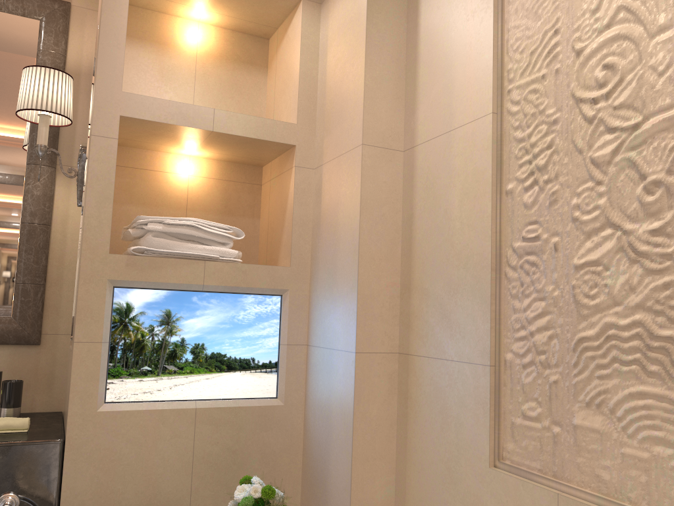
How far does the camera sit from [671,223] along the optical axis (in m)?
1.06

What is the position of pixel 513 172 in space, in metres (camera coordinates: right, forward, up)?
(0.44, 1.45, 0.20)

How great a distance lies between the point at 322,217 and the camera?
204cm

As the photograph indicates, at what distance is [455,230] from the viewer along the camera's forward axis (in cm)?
160

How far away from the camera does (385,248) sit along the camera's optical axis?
1.82m

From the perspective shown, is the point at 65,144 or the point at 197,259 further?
the point at 65,144

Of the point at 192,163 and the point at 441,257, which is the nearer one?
the point at 441,257

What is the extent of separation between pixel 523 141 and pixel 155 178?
4.70ft

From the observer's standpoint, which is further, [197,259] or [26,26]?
[26,26]

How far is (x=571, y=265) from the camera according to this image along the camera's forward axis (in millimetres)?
1259

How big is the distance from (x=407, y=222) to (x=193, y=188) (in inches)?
37.5

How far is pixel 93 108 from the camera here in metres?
1.83

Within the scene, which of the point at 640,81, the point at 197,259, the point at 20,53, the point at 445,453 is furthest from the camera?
the point at 20,53

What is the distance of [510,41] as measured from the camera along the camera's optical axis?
1.49m

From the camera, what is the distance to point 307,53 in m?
2.17

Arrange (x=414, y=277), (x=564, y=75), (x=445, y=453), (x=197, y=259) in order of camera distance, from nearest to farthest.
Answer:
(x=564, y=75), (x=445, y=453), (x=414, y=277), (x=197, y=259)

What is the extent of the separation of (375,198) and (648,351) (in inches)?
36.7

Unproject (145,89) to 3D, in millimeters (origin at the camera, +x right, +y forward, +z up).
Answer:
(-745, 2273, 637)

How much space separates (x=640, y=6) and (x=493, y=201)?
52cm

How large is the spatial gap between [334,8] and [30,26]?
115 cm

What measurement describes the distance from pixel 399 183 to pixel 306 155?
0.44 meters

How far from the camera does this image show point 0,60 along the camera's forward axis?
2149mm

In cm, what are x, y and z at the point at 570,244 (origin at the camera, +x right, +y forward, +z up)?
(51, 127, 2)
